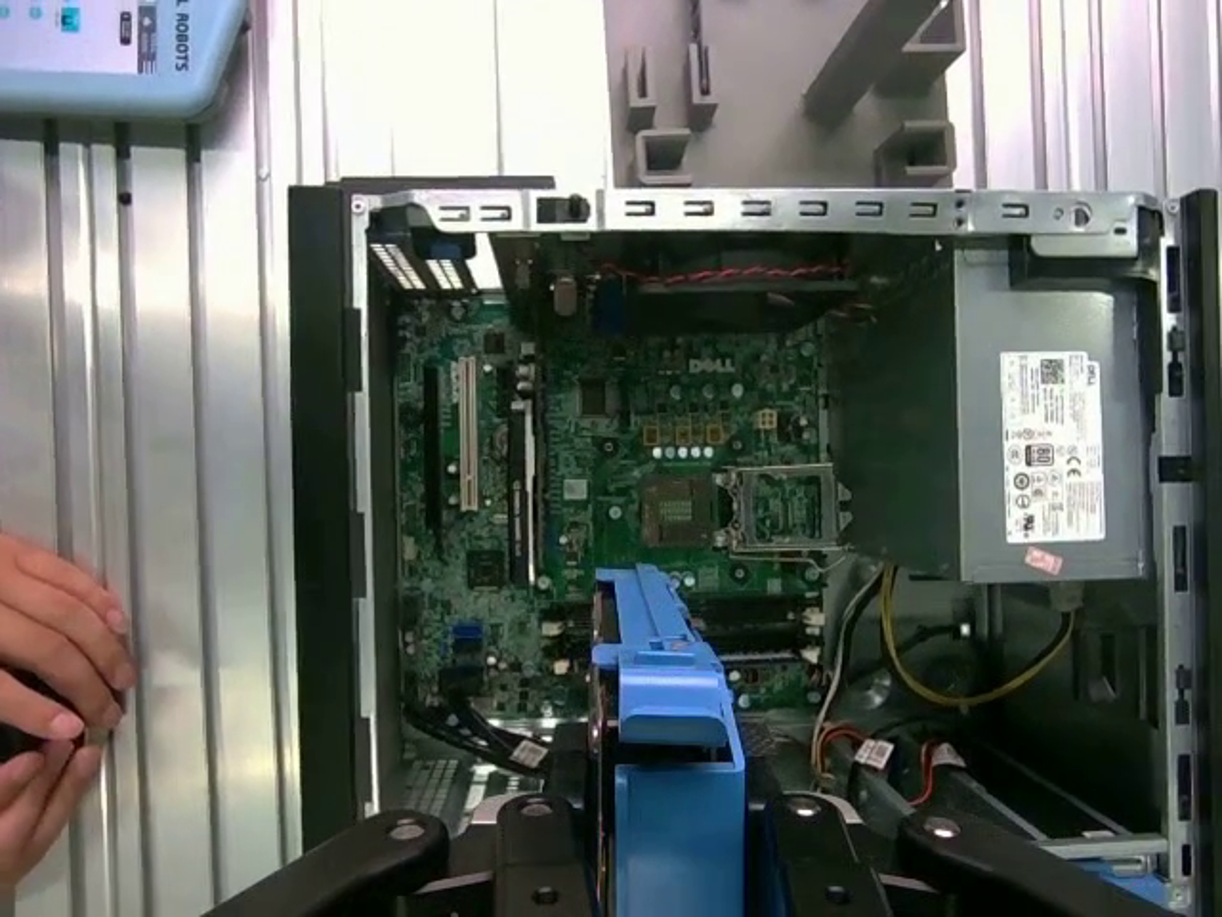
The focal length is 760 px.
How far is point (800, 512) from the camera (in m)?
0.44
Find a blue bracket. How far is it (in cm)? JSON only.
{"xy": [680, 812], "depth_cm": 12.3}
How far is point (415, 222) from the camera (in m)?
0.28
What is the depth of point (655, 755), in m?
0.13
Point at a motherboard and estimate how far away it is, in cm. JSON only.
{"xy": [569, 449], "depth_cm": 43.7}
